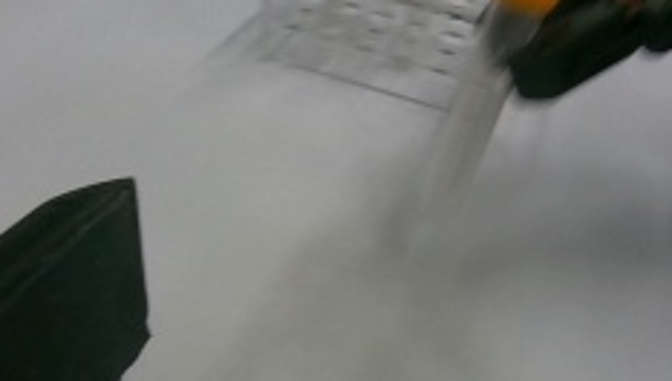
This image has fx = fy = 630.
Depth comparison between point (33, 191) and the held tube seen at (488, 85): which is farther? point (33, 191)
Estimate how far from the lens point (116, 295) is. roughly 84 mm
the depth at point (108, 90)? roughly 370 mm
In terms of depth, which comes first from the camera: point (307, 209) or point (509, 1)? point (509, 1)
